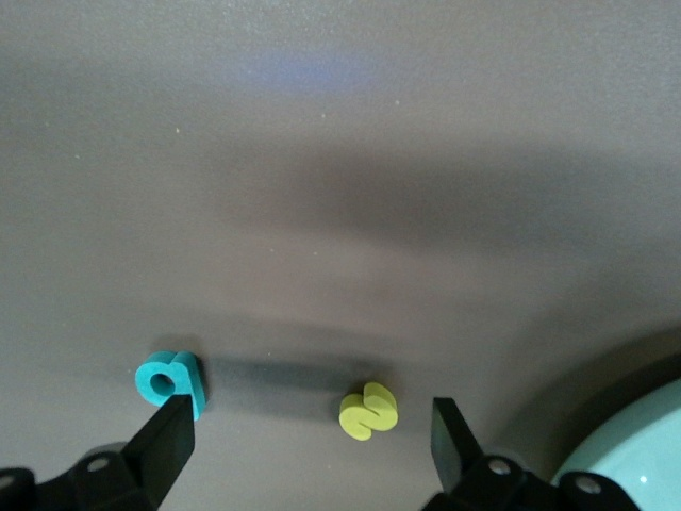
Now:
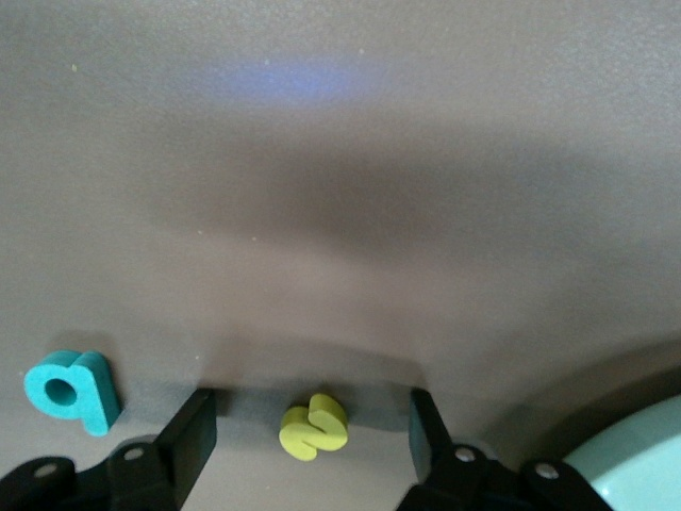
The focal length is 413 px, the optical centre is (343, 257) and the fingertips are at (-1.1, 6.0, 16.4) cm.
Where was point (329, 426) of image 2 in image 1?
[381, 409]
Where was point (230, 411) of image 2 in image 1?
[296, 399]
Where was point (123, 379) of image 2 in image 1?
[210, 374]
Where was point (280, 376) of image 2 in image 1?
[338, 367]
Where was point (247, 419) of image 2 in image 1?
[311, 406]
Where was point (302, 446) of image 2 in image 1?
[359, 427]
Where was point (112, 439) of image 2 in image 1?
[199, 425]
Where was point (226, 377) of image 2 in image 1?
[293, 369]
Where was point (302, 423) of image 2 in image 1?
[359, 406]
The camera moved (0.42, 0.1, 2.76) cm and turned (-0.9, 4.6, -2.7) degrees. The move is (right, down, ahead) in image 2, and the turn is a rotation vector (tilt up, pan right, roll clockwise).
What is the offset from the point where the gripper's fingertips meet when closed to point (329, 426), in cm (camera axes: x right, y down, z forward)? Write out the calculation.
Match in image 1: (381, 409)
Lens distortion: small
Corrected for the turn = (381, 409) rotated by (0.9, -4.6, 2.7) degrees = (341, 402)
Disparity in y = 402 - 426 = -24 px
Pixels from centre = 402 - 257 = 145 px
Depth = (focal length × move down - pixels from centre × move ahead) / disparity = (413 × 0.1 - 145 × 2.76) / (-24) = (41.3 - 400.2) / (-24) = -358.9 / (-24) = 15.0 cm
Right of the camera = (x - centre x) × depth / focal length = (329 - 343) × 15.0 / 413 = -0.5 cm
Down from the camera = (y - centre y) × depth / focal length = (426 - 257) × 15.0 / 413 = 6.1 cm
From the fingertips = (right, down, depth) - fingertips = (-0.5, 6.1, 15.0) - (-1.1, 6.0, 16.4) = (0.6, 0.1, -1.4) cm
If I closed now, would that point be between the fingertips? yes
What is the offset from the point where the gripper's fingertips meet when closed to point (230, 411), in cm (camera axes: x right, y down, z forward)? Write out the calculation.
Match in image 1: (296, 399)
Lens distortion: small
Corrected for the turn = (296, 399) rotated by (0.9, -4.6, 2.7) degrees = (256, 390)
Disparity in x = 256 - 230 = 26 px
Pixels from centre = 256 - 343 = -87 px
Depth = (focal length × move right - pixels from centre × move ahead) / disparity = (413 × 0.42 - (-87) × 2.76) / 26 = (173.46 - (-240.12)) / 26 = 413.58 / 26 = 15.9 cm
Right of the camera = (x - centre x) × depth / focal length = (230 - 343) × 15.9 / 413 = -4.4 cm
Down from the camera = (y - centre y) × depth / focal length = (411 - 257) × 15.9 / 413 = 5.9 cm
From the fingertips = (right, down, depth) - fingertips = (-4.4, 5.9, 15.9) - (-1.1, 6.0, 16.4) = (-3.3, -0.1, -0.5) cm
If I closed now, would that point be between the fingertips? maybe
